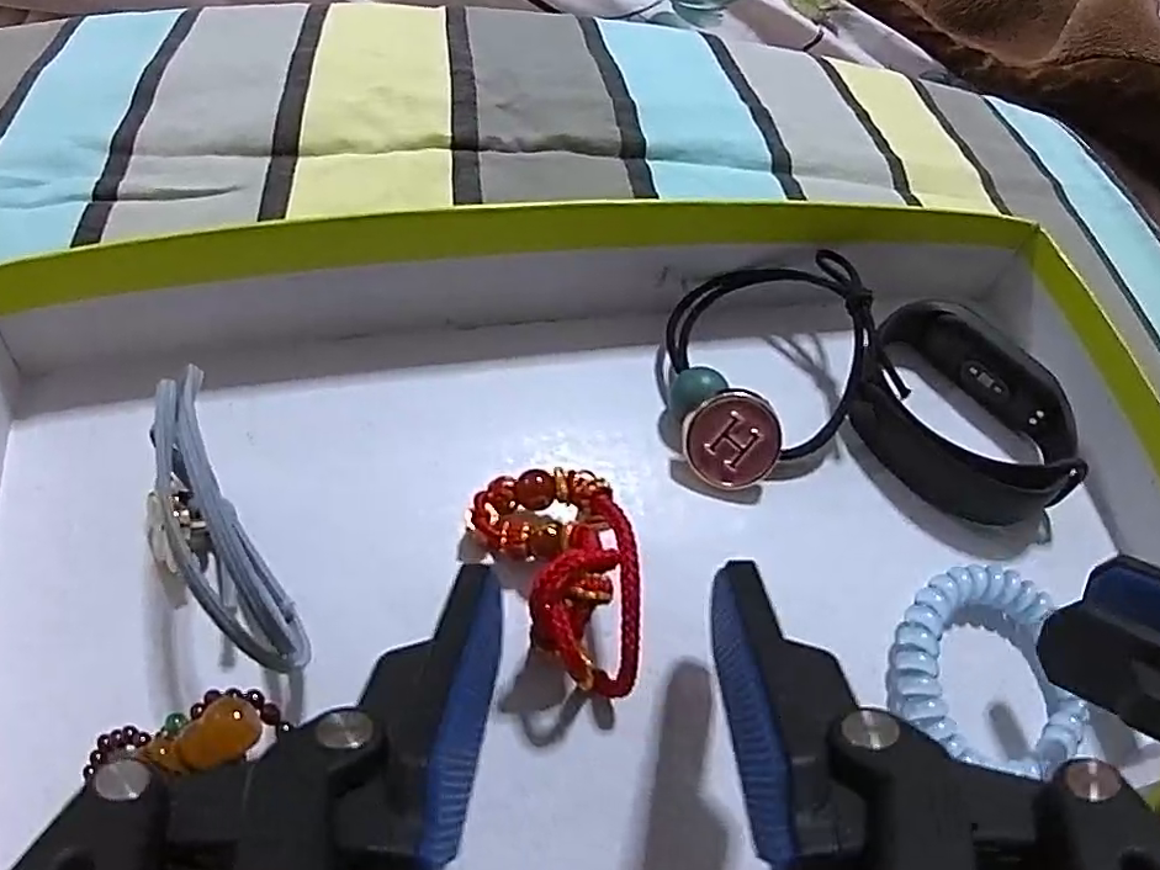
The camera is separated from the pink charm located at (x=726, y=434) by 152 mm.
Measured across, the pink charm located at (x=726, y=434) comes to 20 mm.
